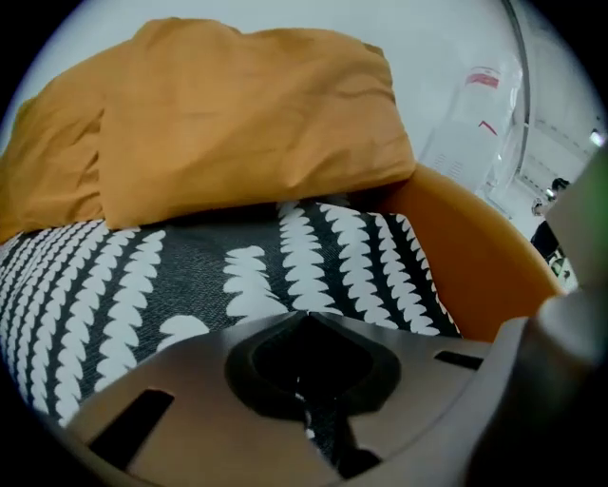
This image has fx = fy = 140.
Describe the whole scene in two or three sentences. A plain orange-yellow fabric item, like a cushion, lies above a black fabric item with white scalloped stripes, next to a curved orange surface. A pale surface with a clear plastic package with red markings is behind them, and part of a person or figure can be seen at the far right. Metallic gripper parts fill the bottom of the view.
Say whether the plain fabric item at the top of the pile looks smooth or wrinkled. It looks wrinkled, with visible creases across the fabric.
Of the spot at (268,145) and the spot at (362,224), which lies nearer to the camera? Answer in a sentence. The spot at (268,145) is nearer.
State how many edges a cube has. 12 edges
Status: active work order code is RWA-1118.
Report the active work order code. RWA-1118
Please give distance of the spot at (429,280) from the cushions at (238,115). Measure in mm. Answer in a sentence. It's about 291 mm.
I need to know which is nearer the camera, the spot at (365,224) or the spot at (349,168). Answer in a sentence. The spot at (349,168) is nearer.
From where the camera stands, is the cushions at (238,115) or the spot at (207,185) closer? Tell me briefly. The cushions at (238,115), it seems.
